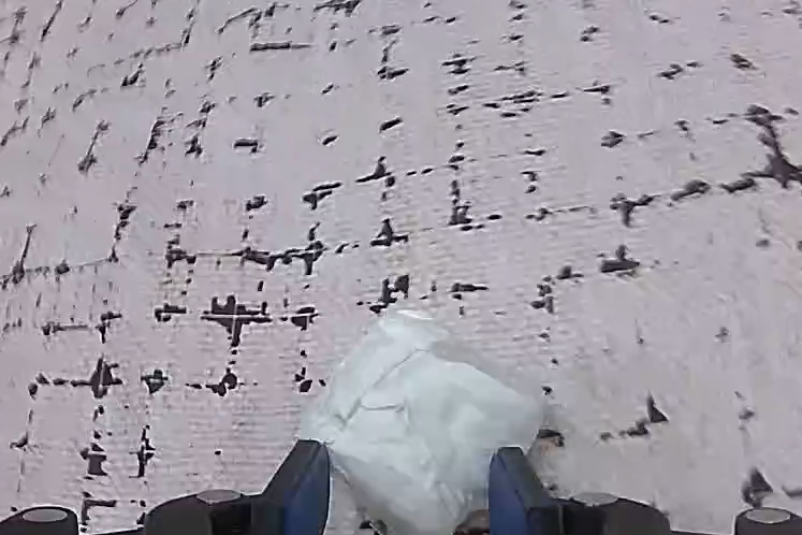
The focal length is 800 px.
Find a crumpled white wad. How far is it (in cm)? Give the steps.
Location: (427, 422)
Edges: (360, 505), (474, 351)
Span in pixels = sqrt((474 - 360)^2 + (505 - 351)^2) = 192 px
True span: about 3.6 cm
Depth = focal length * true span / span in pixels = 800 * 3.6 / 192 = 15.0 cm
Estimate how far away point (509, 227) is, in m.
0.204
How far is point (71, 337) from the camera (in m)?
0.228
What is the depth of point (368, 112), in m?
0.238
